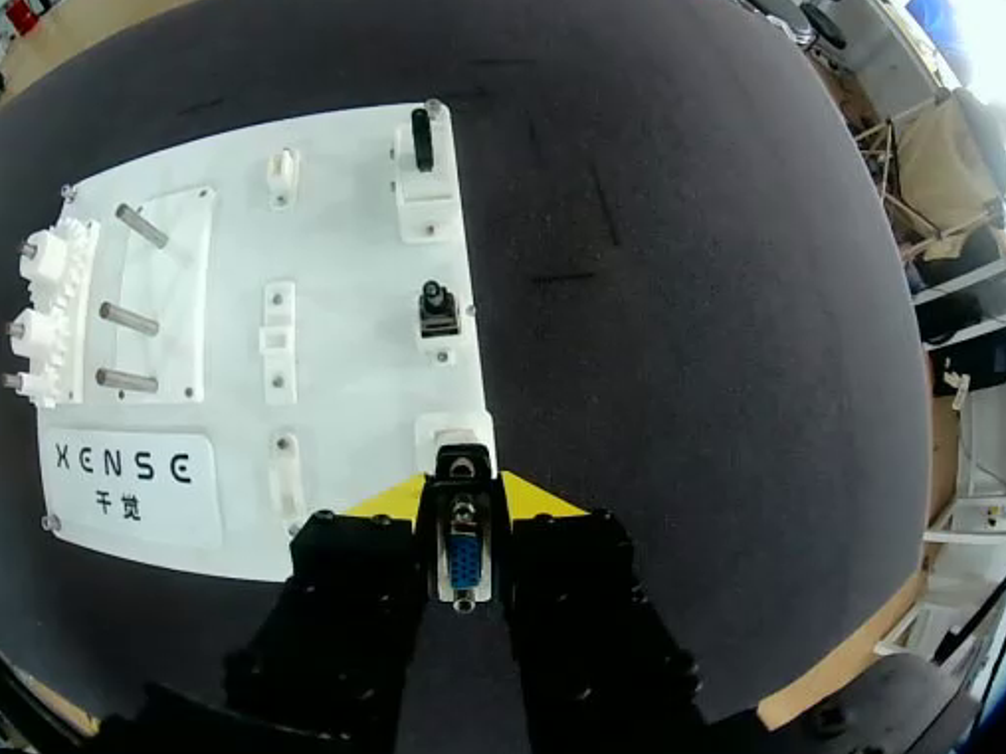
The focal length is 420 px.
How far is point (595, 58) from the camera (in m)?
0.256
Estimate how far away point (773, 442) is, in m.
0.208
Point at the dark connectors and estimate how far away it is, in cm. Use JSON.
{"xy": [436, 311], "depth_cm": 17.4}
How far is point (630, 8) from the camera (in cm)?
28.1
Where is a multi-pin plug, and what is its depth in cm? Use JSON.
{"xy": [462, 566], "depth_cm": 9.7}
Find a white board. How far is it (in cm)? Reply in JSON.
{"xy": [349, 262], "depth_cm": 19.6}
